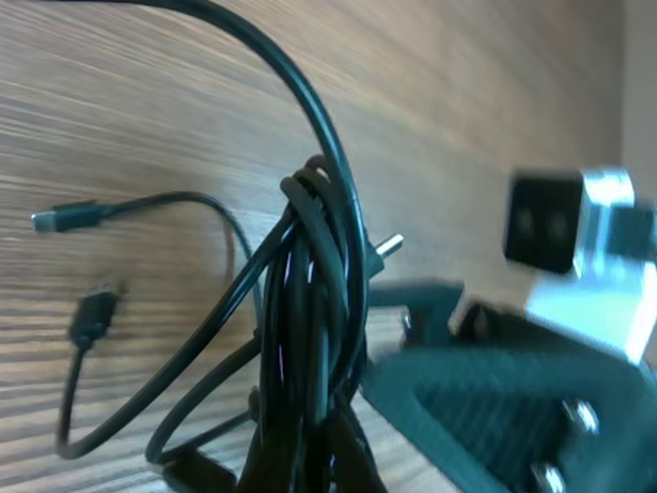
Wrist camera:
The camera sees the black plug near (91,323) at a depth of 19 cm.
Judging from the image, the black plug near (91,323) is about 3 cm long.
